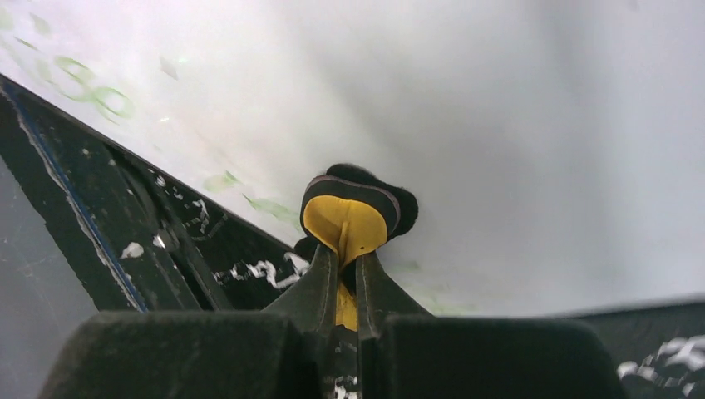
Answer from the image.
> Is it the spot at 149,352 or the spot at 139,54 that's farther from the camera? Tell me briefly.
The spot at 139,54.
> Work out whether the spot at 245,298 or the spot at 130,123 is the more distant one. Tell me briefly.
the spot at 245,298
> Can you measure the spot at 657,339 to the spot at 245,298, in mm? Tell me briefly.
Roughly 258 millimetres.
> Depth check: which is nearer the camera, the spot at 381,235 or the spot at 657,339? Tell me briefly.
the spot at 381,235
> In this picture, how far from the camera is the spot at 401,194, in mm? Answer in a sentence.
I'd estimate 136 millimetres.
